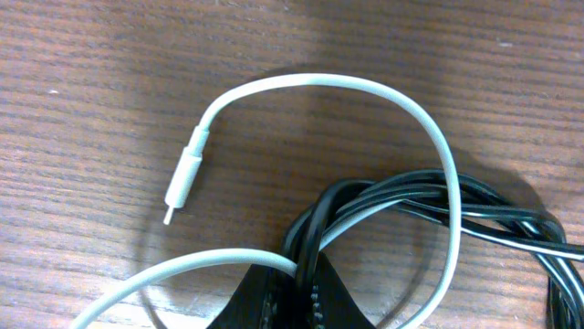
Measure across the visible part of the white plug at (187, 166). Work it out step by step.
Physical span ≈ 3.4 cm
Endpoints: (165, 223), (202, 129)
Span in pixels = √((202 - 165)² + (223 - 129)²) = 101 px
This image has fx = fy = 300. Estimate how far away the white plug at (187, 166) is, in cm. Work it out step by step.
Depth = focal length × physical span / span in pixels = 300 × 3.4 / 101 = 10.1 cm
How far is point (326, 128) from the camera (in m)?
0.095
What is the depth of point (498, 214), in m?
0.091
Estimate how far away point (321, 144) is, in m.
0.096
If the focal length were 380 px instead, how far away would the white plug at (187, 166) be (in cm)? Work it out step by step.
Depth = focal length × physical span / span in pixels = 380 × 3.4 / 101 = 12.8 cm
